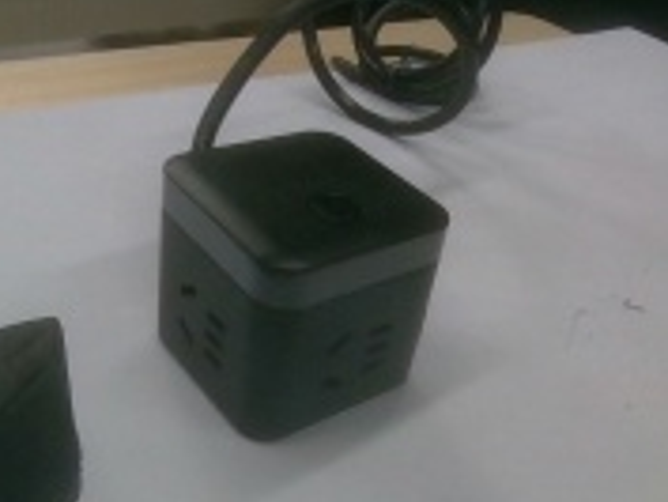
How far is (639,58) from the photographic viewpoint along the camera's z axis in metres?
0.555

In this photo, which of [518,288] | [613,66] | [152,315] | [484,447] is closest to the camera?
[484,447]

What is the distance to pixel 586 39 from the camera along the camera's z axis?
1.877 ft

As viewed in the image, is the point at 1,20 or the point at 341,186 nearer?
the point at 341,186

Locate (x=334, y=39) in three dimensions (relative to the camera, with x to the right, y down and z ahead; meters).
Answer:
(0.000, -0.139, 0.549)

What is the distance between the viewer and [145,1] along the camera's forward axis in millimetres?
1649

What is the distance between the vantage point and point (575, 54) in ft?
1.776

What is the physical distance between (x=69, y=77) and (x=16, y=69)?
2.7cm

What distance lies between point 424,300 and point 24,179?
0.165 metres

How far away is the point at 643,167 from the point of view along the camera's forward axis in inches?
15.99

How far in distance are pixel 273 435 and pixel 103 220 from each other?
0.386ft

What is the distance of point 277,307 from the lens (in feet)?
0.627

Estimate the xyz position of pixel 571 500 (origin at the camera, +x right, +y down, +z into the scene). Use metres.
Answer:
(0.064, 0.067, 0.214)

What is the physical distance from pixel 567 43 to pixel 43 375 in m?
0.537

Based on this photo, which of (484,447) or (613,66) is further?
(613,66)

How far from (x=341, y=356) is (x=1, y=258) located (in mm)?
123

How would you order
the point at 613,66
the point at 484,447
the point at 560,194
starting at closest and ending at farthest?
1. the point at 484,447
2. the point at 560,194
3. the point at 613,66

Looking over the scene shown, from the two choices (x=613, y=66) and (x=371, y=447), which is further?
(x=613, y=66)

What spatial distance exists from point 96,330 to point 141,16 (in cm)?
152.9

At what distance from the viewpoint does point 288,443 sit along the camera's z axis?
8.52 inches

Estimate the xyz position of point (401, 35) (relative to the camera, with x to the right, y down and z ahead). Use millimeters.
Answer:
(45, -142, 552)

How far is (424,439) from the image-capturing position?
8.88 inches

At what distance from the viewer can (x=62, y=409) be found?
8.5 centimetres
